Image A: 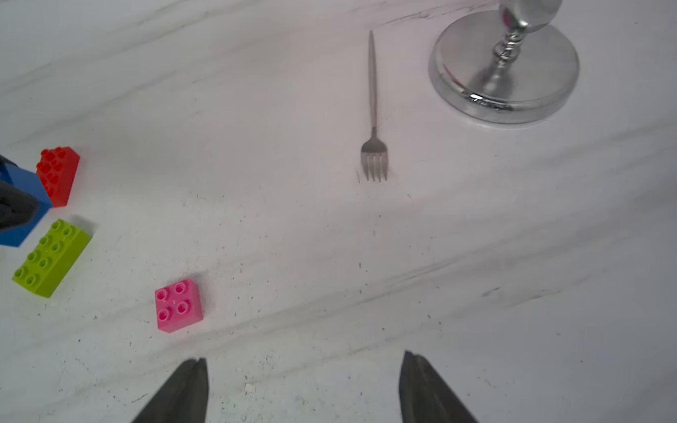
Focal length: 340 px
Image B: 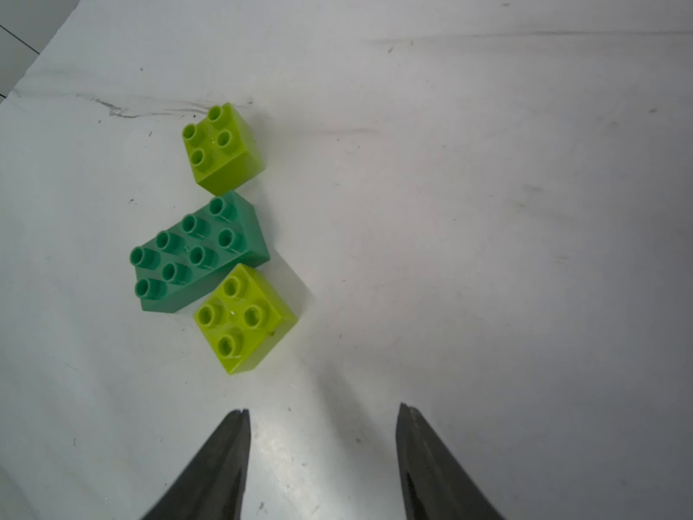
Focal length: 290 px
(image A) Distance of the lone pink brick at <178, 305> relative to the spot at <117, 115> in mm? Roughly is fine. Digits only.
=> 270
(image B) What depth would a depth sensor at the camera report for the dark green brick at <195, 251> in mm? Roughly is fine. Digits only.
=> 128
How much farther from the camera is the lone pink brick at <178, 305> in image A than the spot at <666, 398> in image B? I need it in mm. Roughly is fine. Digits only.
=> 172
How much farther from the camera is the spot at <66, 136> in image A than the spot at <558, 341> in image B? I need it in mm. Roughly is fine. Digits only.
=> 273
